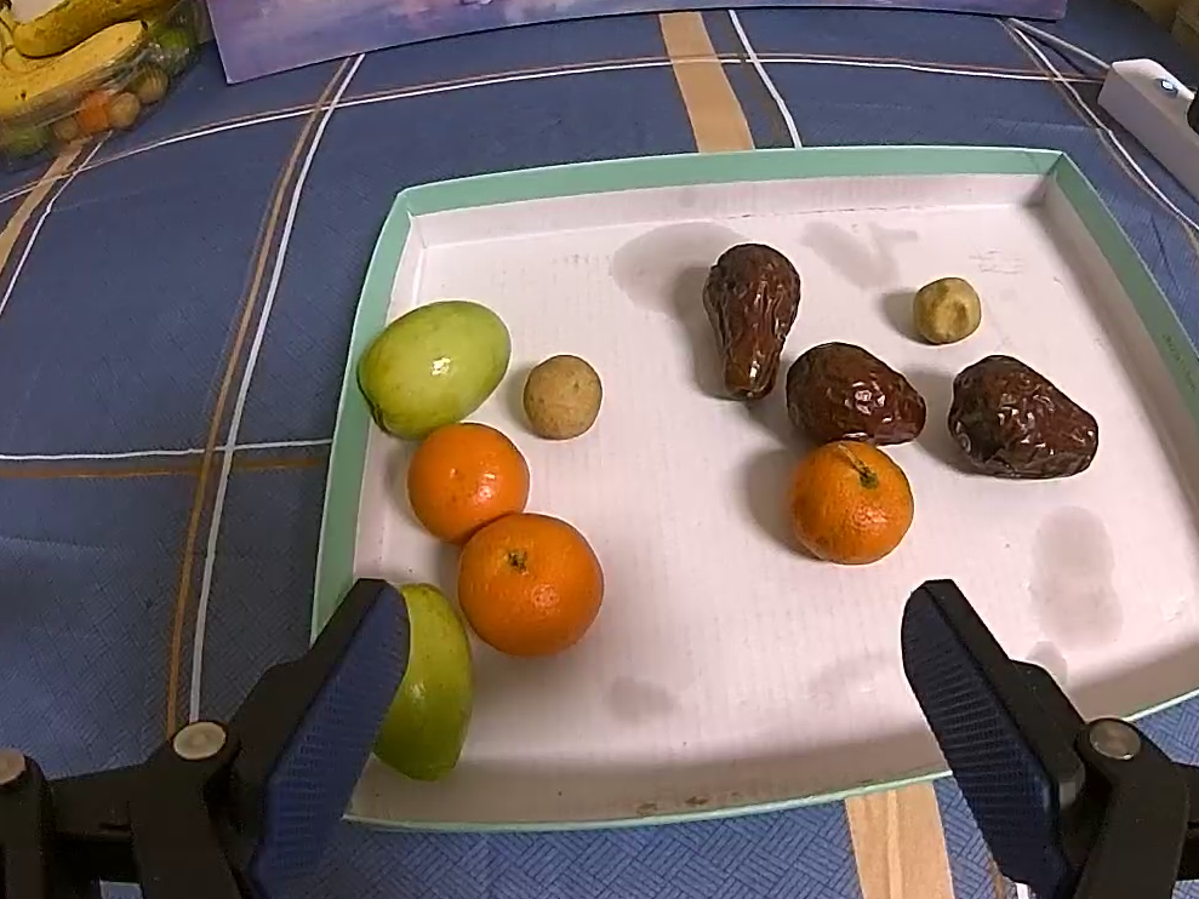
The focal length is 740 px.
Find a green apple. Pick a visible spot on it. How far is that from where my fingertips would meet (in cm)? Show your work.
Where the fingertips would meet: at (656, 595), depth ≈ 12.9 cm
Green apple: at (427, 371), depth ≈ 22.2 cm
Forward = object depth − fingertip depth = 22.2 − 12.9 = 9.3 cm
Right of the fingertips ≈ -7.0 cm
Down from the fingertips ≈ -4.2 cm
Straight-line distance = √(forward² + right² + down²) = √(9.3² + (-7.0)² + (-4.2)²) = 12.4 cm
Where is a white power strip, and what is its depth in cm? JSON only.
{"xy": [1141, 97], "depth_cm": 33.8}
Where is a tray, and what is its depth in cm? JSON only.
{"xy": [737, 677], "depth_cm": 19.4}
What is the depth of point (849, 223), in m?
0.299
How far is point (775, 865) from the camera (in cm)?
16.4
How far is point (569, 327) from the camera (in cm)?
27.0
